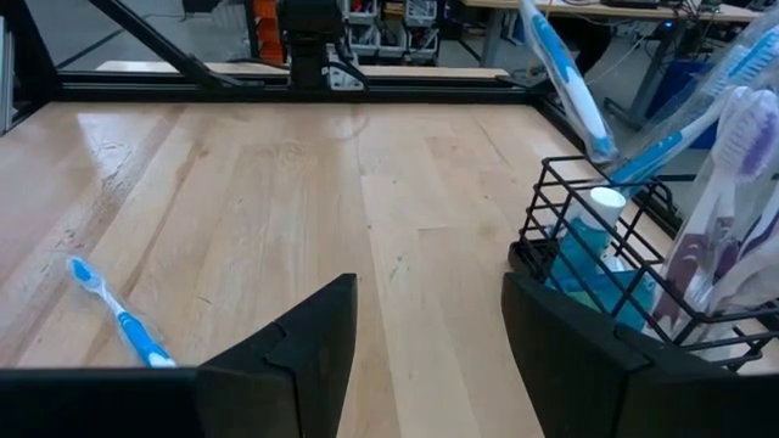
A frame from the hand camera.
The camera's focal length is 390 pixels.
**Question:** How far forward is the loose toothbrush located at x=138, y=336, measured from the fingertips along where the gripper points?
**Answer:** ~12 cm

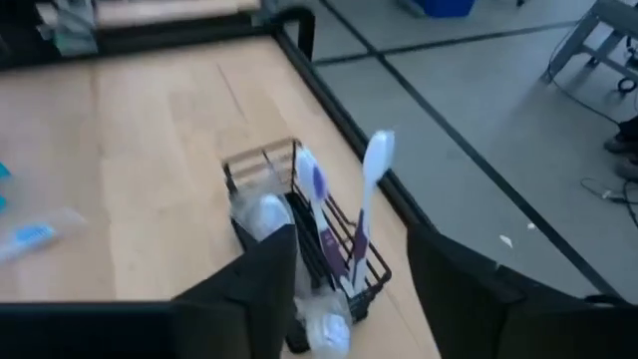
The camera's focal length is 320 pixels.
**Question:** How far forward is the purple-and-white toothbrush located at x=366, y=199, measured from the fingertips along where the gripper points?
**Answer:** ~10 cm

